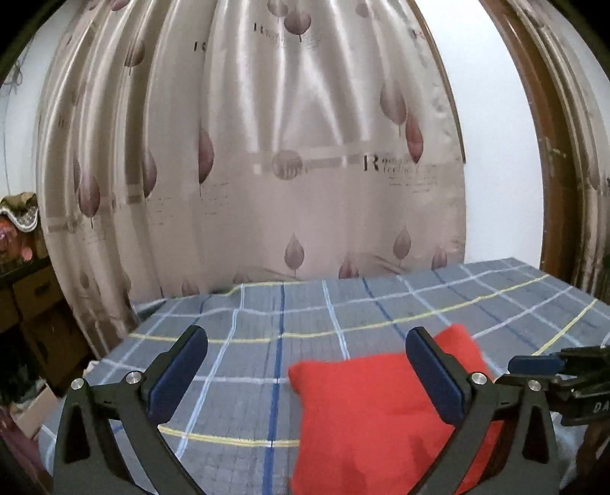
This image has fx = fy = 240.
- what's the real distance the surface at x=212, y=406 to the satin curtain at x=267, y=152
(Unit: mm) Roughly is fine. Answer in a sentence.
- In the real scene, the surface at x=212, y=406 and the satin curtain at x=267, y=152 are separated by 526 mm, point to point.
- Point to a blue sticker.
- I don't see a blue sticker.
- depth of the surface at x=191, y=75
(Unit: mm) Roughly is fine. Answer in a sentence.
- The camera is separated from the surface at x=191, y=75 by 425 mm.
